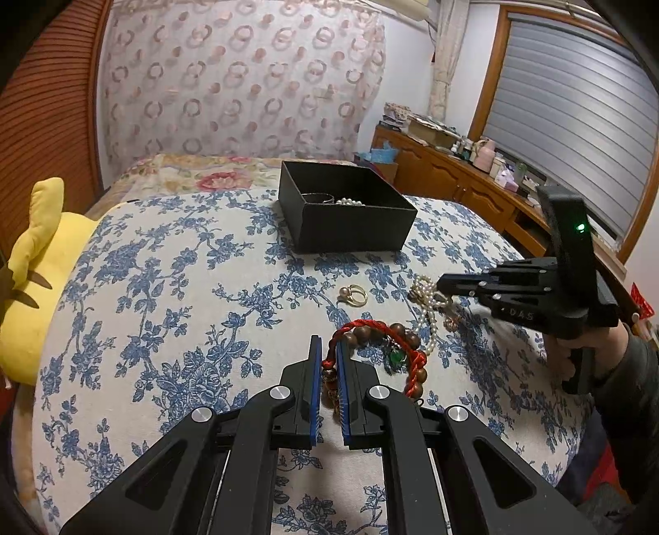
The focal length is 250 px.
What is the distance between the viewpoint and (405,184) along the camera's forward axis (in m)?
1.836

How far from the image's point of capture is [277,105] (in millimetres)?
1631

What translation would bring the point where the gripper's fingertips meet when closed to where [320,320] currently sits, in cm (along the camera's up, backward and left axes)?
(0.3, -6.7, 0.7)

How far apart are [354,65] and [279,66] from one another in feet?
2.027

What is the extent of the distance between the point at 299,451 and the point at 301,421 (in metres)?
0.075

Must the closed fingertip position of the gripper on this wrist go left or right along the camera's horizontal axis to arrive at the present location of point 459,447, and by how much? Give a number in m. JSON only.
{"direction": "right", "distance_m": 0.035}

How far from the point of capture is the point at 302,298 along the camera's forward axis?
21.0 centimetres

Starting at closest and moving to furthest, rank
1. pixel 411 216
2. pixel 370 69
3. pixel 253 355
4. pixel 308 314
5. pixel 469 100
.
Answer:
pixel 253 355, pixel 308 314, pixel 411 216, pixel 469 100, pixel 370 69

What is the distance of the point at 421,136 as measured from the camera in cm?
161.2

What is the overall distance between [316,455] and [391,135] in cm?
226.5

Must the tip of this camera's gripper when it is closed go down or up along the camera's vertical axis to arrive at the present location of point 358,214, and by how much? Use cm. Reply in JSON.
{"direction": "up", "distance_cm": 9.8}

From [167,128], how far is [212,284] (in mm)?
2013

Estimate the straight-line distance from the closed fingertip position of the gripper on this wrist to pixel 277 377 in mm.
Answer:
50

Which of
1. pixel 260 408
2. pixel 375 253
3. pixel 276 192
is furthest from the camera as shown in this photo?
pixel 276 192

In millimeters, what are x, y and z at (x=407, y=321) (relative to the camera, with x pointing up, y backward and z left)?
(-37, -213, -68)

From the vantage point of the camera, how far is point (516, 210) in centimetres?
107.1

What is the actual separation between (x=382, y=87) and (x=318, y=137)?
78.4cm

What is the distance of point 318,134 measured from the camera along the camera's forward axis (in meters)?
1.913

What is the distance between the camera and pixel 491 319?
23.8cm

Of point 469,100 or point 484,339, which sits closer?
point 484,339

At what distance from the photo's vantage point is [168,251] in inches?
8.58

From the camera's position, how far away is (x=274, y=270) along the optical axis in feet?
0.747

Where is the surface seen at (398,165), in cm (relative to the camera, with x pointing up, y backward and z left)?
(93.5, -186.2, -56.6)

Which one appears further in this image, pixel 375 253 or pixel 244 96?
pixel 244 96

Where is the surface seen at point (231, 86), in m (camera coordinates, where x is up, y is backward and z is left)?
(1.450, -1.382, 0.735)

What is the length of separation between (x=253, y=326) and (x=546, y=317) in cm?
21.7
